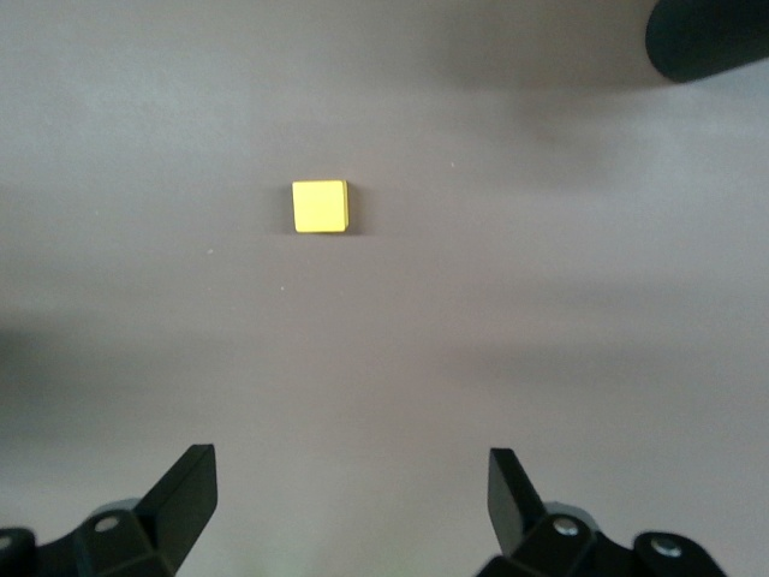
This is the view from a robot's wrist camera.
1. the block broader than 1.4 in
Yes or no?
yes
